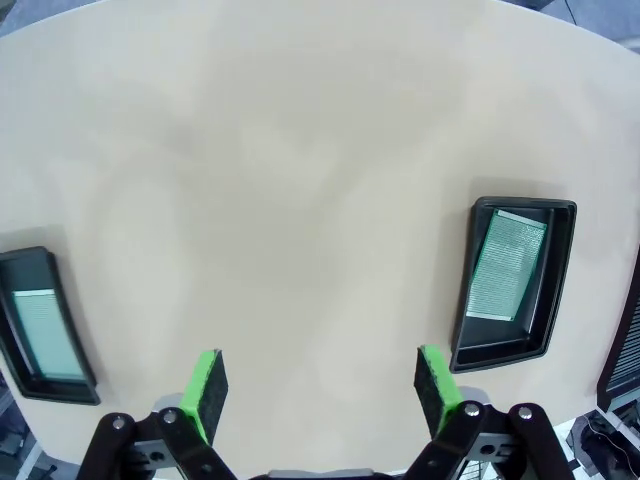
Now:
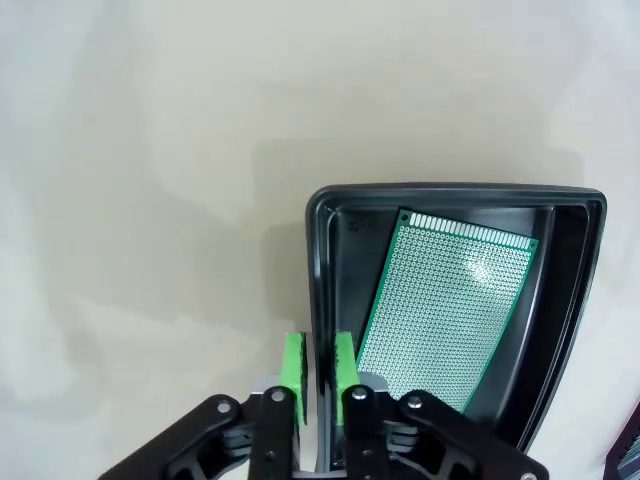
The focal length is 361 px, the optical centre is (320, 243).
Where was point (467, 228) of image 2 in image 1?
[519, 217]
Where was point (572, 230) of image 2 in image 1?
[562, 220]
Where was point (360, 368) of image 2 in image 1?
[472, 286]
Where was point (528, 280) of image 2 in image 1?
[542, 245]
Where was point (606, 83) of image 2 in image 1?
[580, 152]
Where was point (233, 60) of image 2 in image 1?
[439, 140]
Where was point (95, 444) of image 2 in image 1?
[296, 360]
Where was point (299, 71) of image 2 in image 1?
[463, 148]
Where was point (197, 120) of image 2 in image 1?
[422, 164]
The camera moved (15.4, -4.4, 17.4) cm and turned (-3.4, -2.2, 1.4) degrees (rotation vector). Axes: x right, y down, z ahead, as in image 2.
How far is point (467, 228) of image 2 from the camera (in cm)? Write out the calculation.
Match in image 1: (519, 217)
Lens distortion: too large to triangulate
Depth by eye ≈ 15.6 cm
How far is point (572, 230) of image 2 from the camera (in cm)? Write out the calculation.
Match in image 1: (562, 220)
Lens distortion: too large to triangulate
Depth by eye ≈ 14.4 cm
